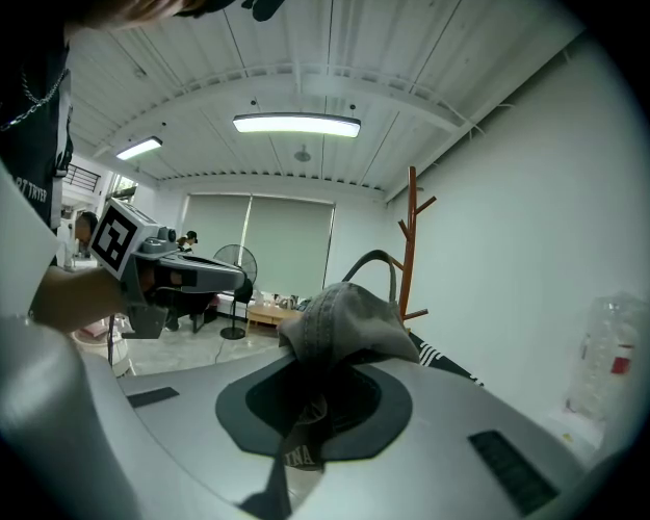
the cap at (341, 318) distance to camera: 0.08 metres
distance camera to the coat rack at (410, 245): 0.53 metres
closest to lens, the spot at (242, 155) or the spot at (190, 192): The spot at (242, 155)
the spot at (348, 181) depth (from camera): 2.80 metres
